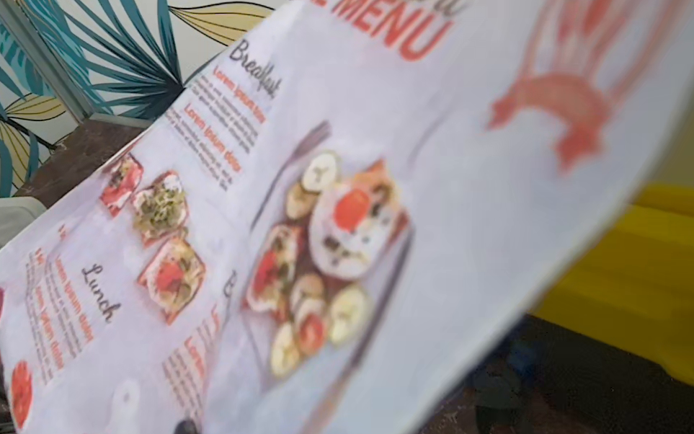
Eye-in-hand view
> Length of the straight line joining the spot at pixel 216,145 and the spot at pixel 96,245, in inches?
roughly 1.9 inches
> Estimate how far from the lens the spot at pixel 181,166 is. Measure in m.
I'd say 0.136 meters.
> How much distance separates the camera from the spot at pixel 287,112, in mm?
122 millimeters or so.
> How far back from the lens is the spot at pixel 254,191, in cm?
11.7 centimeters or so.
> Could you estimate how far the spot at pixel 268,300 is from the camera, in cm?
Depth: 9.7 centimeters.
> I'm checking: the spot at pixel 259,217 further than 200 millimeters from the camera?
No.
